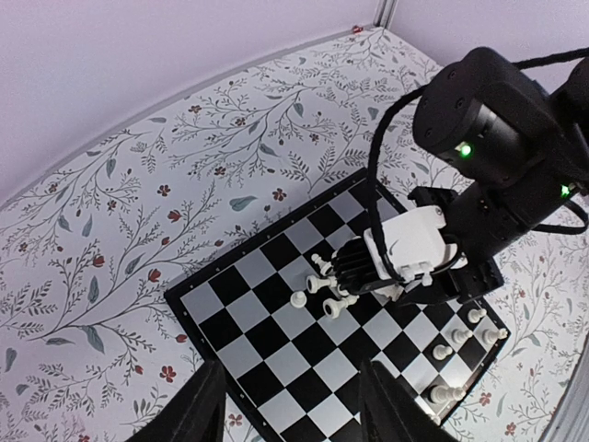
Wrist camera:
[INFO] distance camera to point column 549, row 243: 384 mm
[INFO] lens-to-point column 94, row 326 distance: 276 mm
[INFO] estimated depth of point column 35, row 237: 313 mm
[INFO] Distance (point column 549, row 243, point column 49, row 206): 741 mm
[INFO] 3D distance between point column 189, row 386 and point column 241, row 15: 523 mm
